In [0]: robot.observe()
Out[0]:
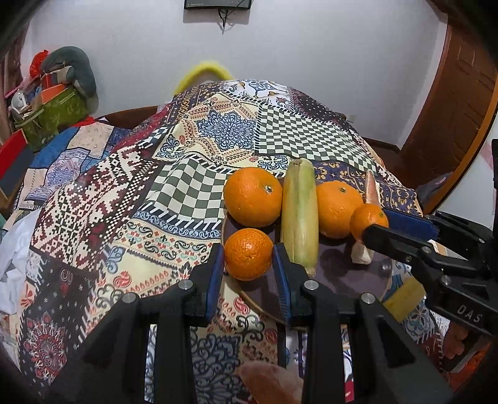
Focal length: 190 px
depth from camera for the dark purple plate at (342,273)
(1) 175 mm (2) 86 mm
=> 1
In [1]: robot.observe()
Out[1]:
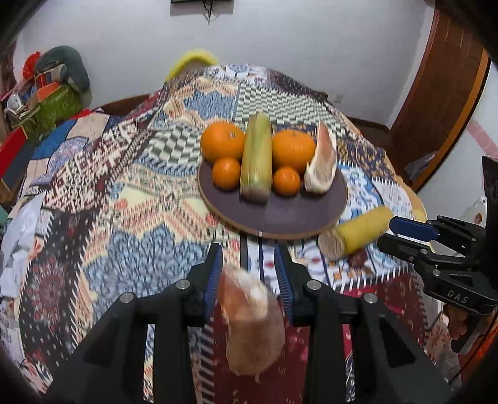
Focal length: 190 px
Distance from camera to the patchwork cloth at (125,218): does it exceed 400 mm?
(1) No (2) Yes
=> 1
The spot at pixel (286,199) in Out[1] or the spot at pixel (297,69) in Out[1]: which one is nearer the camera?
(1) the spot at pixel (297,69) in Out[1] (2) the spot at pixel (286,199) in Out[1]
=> 2
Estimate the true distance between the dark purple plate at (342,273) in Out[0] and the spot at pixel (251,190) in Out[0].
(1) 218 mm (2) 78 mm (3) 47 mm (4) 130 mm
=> 4
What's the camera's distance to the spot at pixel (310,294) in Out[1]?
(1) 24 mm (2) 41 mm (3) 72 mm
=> 3
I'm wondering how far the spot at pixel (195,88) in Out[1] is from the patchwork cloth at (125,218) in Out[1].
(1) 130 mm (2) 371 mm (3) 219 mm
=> 2
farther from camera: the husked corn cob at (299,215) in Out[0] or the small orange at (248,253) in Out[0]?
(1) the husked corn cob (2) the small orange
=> 1
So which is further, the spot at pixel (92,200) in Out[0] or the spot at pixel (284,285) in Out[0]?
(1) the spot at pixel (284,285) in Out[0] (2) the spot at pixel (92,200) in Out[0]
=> 2
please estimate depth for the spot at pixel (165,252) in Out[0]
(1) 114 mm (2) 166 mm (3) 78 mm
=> 2
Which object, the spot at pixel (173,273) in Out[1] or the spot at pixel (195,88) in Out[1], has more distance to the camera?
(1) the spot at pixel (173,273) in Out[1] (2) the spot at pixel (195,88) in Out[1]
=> 2
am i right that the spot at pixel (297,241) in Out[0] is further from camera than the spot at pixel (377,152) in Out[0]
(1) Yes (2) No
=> 2
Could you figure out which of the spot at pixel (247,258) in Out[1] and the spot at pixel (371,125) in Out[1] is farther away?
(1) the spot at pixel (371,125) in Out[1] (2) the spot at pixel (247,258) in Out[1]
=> 1
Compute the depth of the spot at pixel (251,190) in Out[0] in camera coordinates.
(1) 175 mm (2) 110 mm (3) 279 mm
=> 1
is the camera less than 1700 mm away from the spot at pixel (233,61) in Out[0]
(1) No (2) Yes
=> 2
